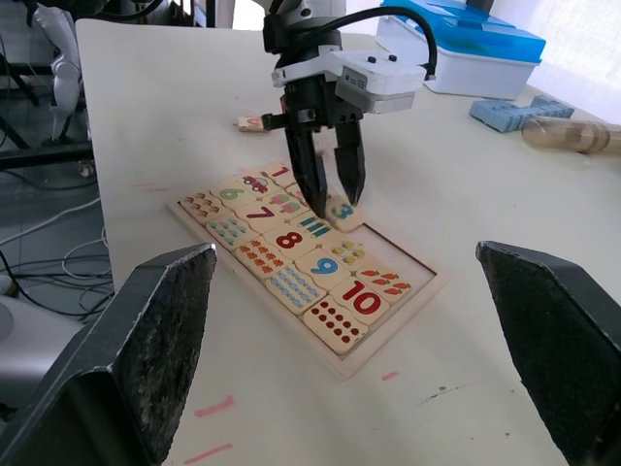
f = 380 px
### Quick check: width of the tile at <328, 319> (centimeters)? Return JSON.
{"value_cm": 3.6}

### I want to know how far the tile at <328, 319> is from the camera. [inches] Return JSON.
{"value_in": 9.6}

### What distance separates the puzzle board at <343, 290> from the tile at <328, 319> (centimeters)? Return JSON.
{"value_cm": 2.8}

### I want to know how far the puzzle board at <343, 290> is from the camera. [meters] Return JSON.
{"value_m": 0.263}

